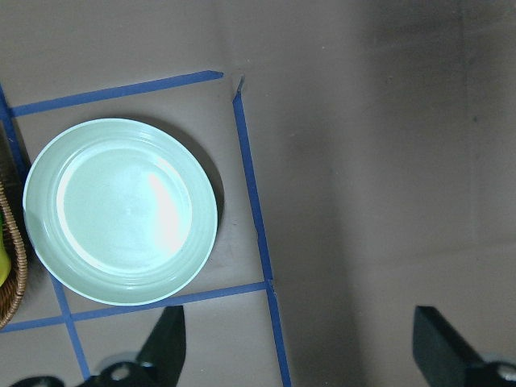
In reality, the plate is 19.5 cm wide.
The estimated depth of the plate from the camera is 40.7 cm.
